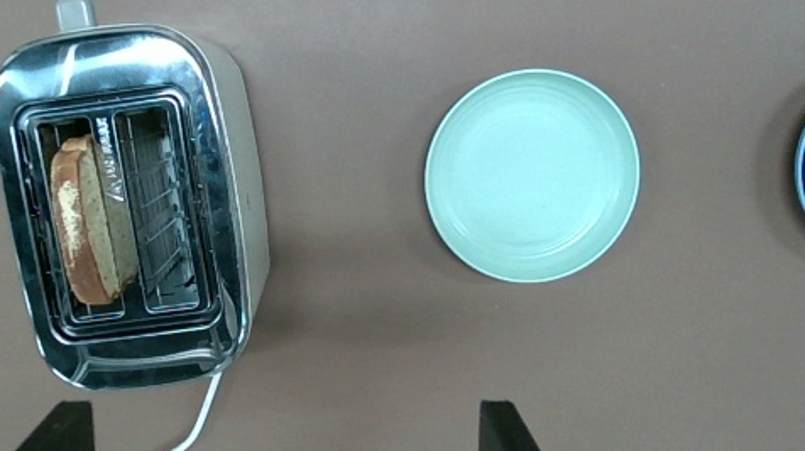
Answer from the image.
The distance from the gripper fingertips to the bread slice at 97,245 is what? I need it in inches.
I'd put it at 10.9 in.

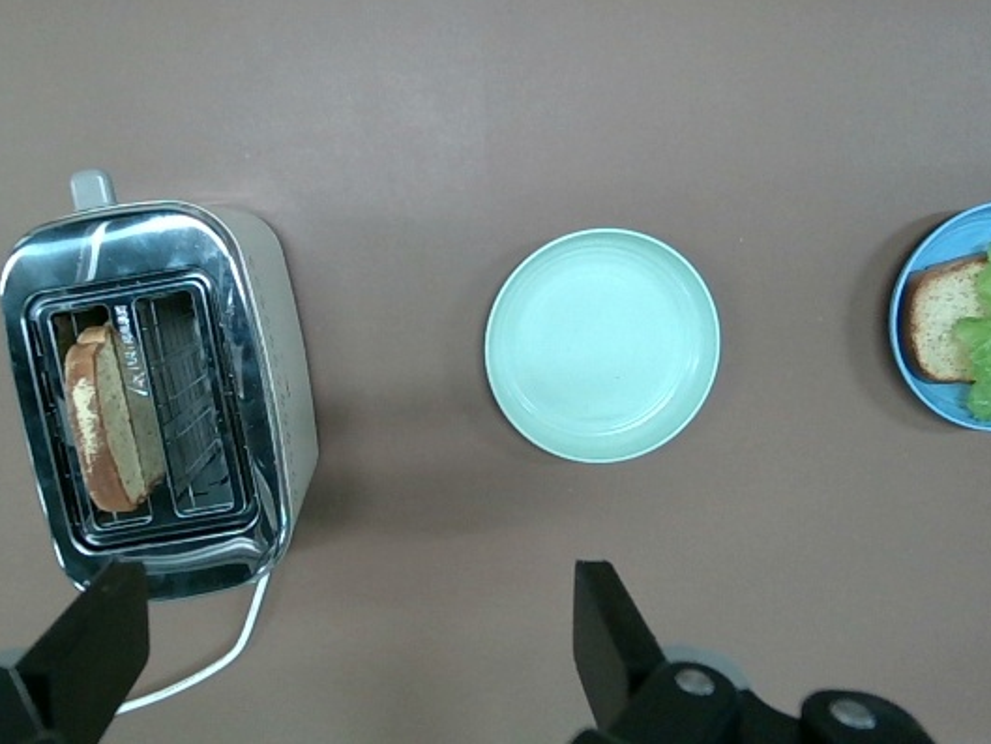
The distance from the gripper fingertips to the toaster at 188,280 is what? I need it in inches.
I'd put it at 12.0 in.

